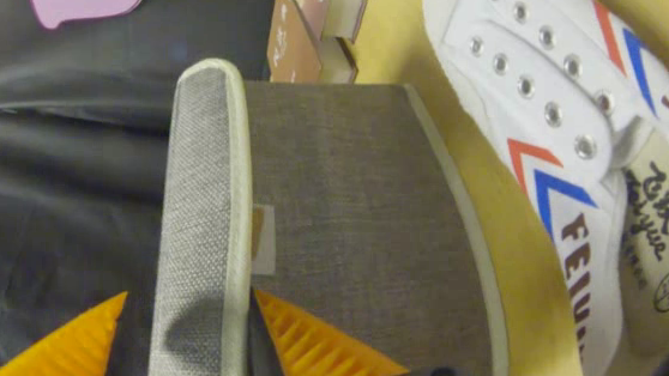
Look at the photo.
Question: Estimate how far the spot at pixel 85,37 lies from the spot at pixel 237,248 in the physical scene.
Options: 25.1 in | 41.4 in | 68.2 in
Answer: 41.4 in

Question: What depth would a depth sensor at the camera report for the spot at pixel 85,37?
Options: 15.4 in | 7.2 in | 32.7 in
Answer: 32.7 in

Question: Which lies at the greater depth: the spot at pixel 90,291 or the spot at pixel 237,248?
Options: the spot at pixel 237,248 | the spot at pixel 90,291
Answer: the spot at pixel 90,291

